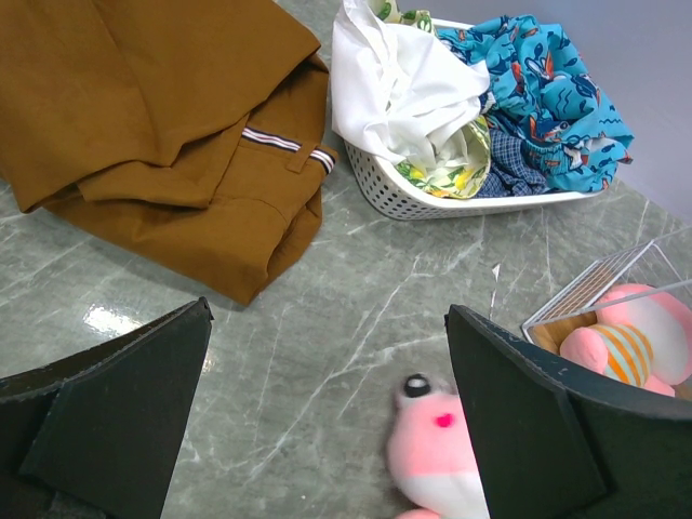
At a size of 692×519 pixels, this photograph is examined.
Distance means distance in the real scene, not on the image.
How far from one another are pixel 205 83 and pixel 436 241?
0.296 meters

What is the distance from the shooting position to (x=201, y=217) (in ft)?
1.062

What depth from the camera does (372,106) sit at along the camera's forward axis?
386 millimetres

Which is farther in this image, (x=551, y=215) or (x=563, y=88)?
(x=551, y=215)

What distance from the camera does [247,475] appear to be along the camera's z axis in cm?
33.8

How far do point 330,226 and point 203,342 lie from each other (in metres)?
0.310

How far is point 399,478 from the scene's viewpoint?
1.115 feet

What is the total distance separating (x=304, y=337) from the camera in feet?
1.296

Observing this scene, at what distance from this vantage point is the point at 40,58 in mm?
292

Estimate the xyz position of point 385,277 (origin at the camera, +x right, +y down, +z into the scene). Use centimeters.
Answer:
(4.4, 1.6, 45.2)

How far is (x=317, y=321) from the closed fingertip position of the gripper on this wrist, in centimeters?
26.0

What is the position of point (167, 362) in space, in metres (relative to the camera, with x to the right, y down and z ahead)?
(-0.048, 0.027, 0.114)

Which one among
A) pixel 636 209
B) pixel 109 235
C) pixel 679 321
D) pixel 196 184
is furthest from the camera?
pixel 636 209

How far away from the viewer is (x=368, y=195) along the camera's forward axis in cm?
46.0

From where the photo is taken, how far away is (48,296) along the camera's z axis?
327mm

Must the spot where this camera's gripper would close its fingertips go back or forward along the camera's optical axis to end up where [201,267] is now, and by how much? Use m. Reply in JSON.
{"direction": "forward", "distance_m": 0.181}

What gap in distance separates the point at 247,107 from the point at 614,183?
1.968ft

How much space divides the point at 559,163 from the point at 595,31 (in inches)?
9.04

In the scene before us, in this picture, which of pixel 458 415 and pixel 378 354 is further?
pixel 378 354

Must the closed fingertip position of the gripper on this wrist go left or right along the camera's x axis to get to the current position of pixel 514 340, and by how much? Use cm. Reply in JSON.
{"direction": "right", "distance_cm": 4.9}

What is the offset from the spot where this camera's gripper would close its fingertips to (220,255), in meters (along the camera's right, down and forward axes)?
(-0.088, -0.023, 0.169)

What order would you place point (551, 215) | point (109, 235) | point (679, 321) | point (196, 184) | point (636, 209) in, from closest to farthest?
point (109, 235) < point (196, 184) < point (679, 321) < point (551, 215) < point (636, 209)

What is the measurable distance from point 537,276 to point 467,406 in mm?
467

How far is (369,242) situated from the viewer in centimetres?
45.8

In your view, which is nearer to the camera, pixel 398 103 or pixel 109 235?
pixel 109 235

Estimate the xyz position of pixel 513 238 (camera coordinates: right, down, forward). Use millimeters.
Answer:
(218, -31, 547)

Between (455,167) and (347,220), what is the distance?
0.407 feet
